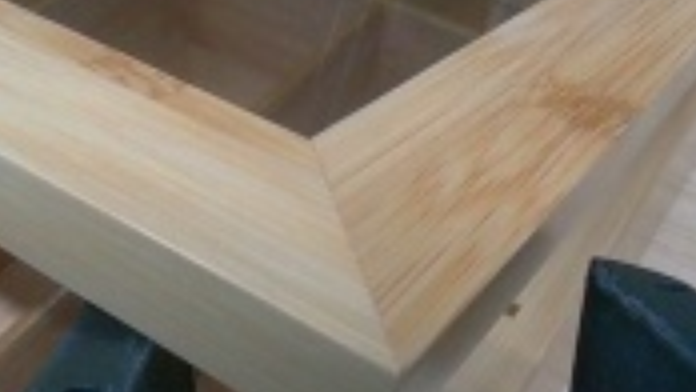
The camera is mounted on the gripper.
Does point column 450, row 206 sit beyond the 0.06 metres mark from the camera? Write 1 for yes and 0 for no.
1

